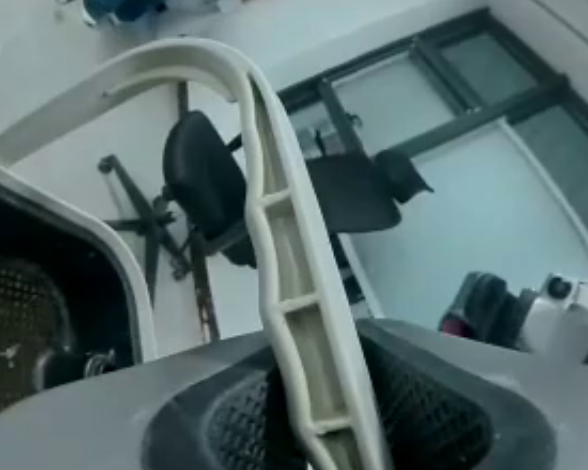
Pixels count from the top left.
The depth of pixel (x=341, y=60) is 205 cm.
The depth of pixel (x=420, y=67) is 193 cm.
The depth of pixel (x=571, y=272) is 127 cm.
The depth of pixel (x=311, y=355) is 10 cm.
The depth of pixel (x=362, y=276) is 165 cm.
The depth of pixel (x=304, y=67) is 204 cm.
From pixel (x=323, y=122) to pixel (x=420, y=67) it is 81 cm.
Going straight from pixel (x=311, y=355) to pixel (x=341, y=60) covers 234 cm.
